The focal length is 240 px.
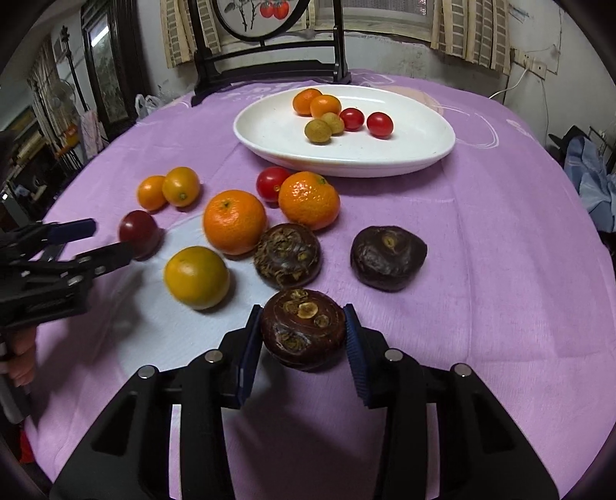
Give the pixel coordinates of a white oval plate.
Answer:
[404,154]

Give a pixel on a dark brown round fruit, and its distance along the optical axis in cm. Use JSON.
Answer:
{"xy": [303, 328], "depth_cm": 10.0}

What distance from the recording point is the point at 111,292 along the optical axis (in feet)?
0.485

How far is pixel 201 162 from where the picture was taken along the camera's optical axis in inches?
9.63

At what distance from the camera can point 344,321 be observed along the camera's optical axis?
107 mm

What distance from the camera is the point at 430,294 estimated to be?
0.129m

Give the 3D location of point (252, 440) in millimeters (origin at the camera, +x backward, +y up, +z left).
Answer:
(-89, -95, 26)

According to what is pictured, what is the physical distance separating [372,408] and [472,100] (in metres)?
0.560

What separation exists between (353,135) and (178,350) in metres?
0.265

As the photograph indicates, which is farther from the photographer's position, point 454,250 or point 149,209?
point 149,209

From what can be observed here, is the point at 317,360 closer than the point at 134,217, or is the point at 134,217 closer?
the point at 317,360

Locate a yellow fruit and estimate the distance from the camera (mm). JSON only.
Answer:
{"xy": [196, 277], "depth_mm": 117}

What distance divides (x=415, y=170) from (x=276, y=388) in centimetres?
18.8

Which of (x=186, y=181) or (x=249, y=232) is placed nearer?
(x=249, y=232)

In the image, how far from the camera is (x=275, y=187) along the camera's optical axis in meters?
0.170

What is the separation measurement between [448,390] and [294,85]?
52.1cm

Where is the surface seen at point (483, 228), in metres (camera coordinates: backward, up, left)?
(-0.153, 0.019, -0.146)

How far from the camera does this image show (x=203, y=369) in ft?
0.223

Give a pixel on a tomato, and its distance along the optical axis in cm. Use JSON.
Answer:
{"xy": [272, 182], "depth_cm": 17.1}

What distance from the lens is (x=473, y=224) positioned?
0.516ft

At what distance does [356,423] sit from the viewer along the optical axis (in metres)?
0.091
